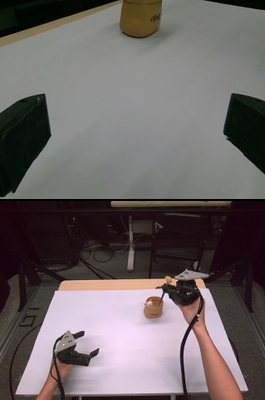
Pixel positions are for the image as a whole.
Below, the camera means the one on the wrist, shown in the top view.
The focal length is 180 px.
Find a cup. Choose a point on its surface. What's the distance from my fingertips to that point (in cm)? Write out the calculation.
Where the fingertips would meet: pixel (140, 102), depth ~ 11.2 cm
Cup: pixel (141, 17), depth ~ 31.8 cm
Ahead = object depth - fingertip depth = 31.8 - 11.2 = 20.6 cm
Right of the fingertips ~ 2.0 cm
Down from the fingertips ~ -14.8 cm
Straight-line distance = sqrt(ahead**2 + right**2 + down**2) = sqrt(20.6**2 + 2.0**2 + (-14.8)**2) = 25.4 cm
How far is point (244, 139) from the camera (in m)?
0.084
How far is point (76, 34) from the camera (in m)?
0.362
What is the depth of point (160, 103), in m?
0.215
